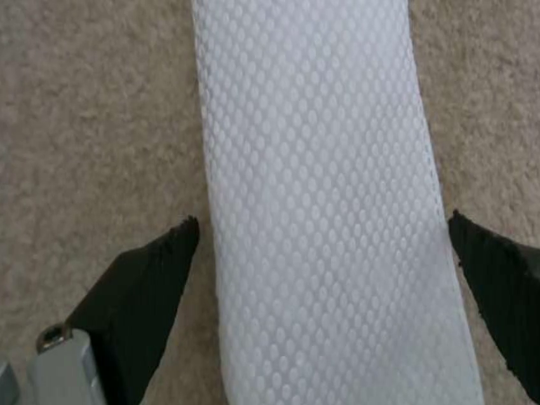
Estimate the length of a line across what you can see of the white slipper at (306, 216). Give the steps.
Real size ≈ 10.1 cm
Opposite edges: (212, 224), (442, 205)
Size in the image = sqrt((442 - 212)^2 + (224 - 205)^2) = 231 px
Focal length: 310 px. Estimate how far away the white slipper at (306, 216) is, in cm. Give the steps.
Distance = focal length * real size / size in the image = 310 * 10.1 / 231 = 13.6 cm
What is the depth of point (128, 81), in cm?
12.2
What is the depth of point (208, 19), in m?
0.12
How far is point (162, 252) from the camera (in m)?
0.09
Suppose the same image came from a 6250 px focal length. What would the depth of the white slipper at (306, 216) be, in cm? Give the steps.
Distance = focal length * real size / size in the image = 6250 * 10.1 / 231 = 273.3 cm
